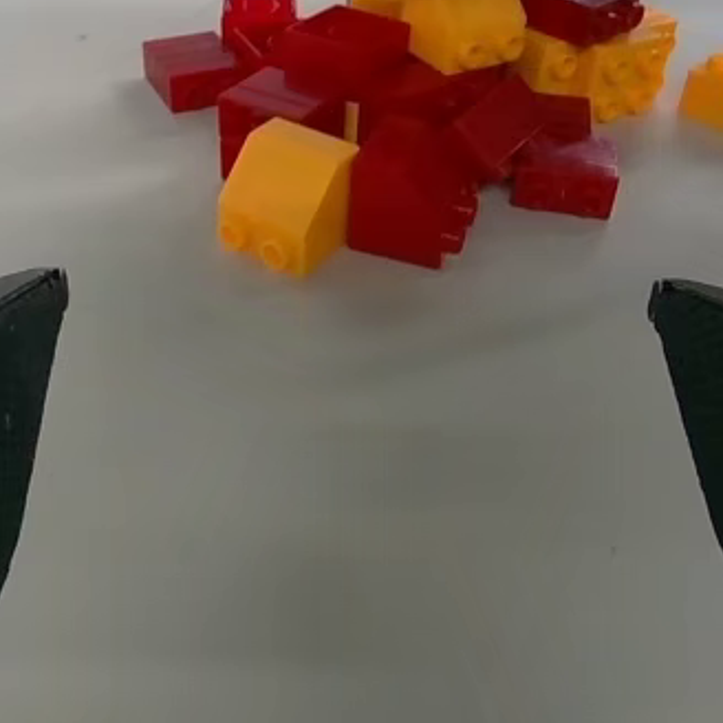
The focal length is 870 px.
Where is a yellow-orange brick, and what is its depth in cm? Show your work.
Position in the image: (283, 212)
Edges: (266, 265), (311, 131)
Apparent span = sqrt((311 - 266)**2 + (265 - 131)**2) = 141 px
Actual span ~ 4.1 cm
Depth = focal length * actual span / apparent span = 870 * 4.1 / 141 = 25.3 cm
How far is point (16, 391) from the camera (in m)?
0.08
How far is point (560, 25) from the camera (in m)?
0.30
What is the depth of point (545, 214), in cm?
28.0
